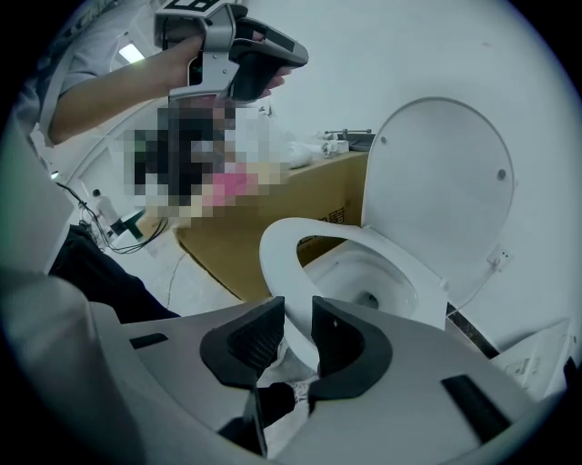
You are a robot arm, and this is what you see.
pixel of the cardboard box = (309, 196)
